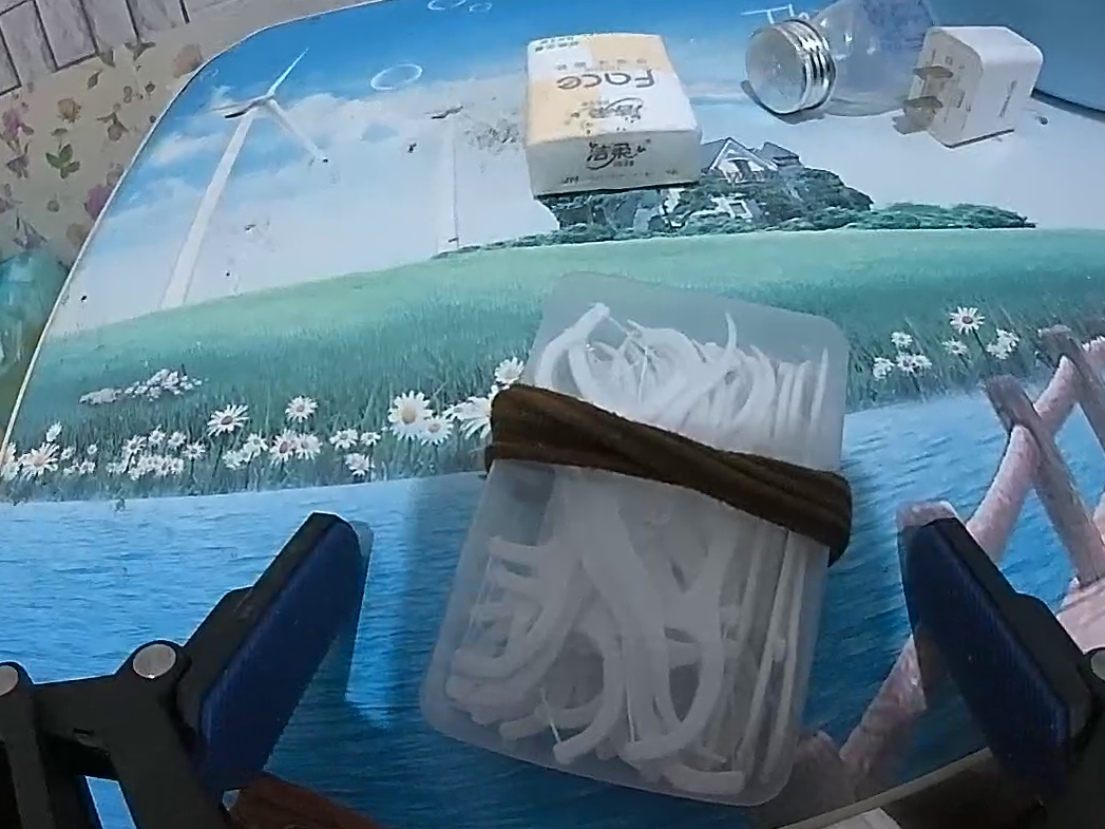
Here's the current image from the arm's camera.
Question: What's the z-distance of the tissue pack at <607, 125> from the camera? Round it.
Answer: 6 inches

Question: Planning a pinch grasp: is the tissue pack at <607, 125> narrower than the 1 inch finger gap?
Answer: no

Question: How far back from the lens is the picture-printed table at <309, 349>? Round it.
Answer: 6 inches

